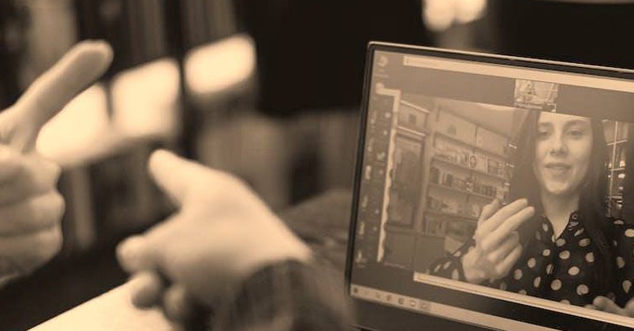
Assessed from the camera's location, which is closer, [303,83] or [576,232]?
[576,232]

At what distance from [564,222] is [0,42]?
213 centimetres

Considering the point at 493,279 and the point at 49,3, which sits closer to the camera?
the point at 493,279

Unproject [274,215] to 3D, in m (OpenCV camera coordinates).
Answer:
(-0.02, 0.03, 0.58)

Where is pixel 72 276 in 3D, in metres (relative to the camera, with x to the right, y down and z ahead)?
(-0.72, 0.33, 3.15)

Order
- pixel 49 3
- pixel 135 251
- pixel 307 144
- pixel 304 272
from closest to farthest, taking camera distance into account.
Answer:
1. pixel 135 251
2. pixel 304 272
3. pixel 49 3
4. pixel 307 144

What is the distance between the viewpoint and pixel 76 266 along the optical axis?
125 inches

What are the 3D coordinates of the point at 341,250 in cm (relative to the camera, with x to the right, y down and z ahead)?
(3, 11, 142)

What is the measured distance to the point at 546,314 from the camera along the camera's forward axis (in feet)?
3.46

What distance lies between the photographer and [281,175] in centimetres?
379

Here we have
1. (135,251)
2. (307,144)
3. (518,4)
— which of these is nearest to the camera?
(135,251)

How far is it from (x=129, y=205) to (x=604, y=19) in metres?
1.82

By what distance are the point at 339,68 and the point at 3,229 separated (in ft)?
7.75

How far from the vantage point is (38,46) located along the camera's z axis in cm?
291

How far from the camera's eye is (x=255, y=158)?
373 cm

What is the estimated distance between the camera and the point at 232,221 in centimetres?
54

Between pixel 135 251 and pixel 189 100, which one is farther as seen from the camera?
pixel 189 100

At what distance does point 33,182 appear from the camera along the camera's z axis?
62 cm

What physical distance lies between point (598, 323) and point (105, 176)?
241 cm

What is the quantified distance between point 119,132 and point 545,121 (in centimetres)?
238

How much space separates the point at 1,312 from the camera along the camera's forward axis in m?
2.88

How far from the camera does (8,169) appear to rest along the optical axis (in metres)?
0.62

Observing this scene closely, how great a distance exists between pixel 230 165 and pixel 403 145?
251 centimetres
